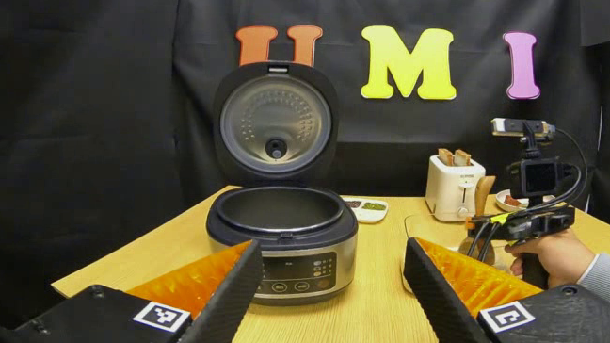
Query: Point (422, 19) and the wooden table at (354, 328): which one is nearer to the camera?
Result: wooden table at (354, 328)
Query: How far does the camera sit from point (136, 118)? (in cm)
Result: 88.1
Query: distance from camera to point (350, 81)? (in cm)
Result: 94.0
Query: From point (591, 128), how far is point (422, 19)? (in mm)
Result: 783
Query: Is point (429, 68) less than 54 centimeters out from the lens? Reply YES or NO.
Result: NO
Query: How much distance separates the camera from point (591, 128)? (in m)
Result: 0.686
